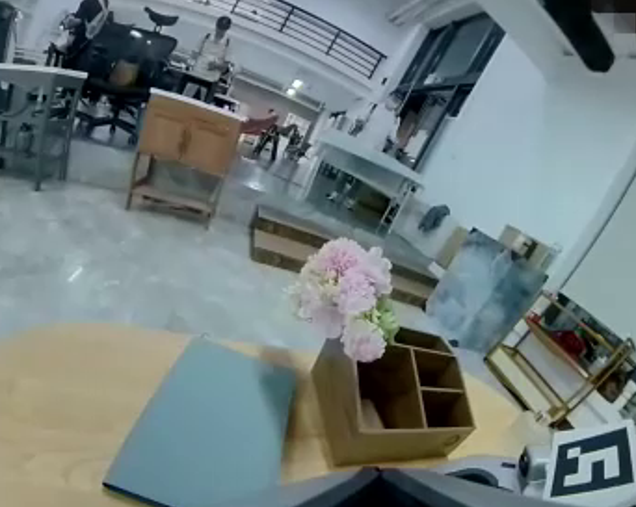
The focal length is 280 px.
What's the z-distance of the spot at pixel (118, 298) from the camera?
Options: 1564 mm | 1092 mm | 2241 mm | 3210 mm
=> 1092 mm
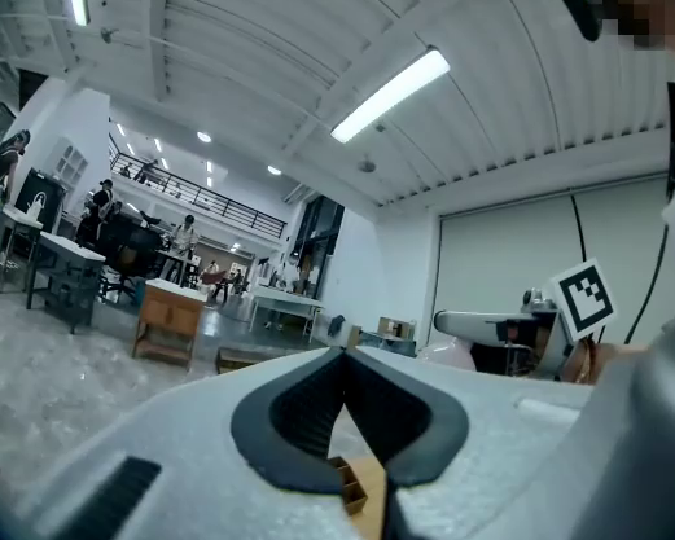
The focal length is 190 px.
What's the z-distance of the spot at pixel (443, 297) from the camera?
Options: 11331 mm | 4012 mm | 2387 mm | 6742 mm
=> 2387 mm
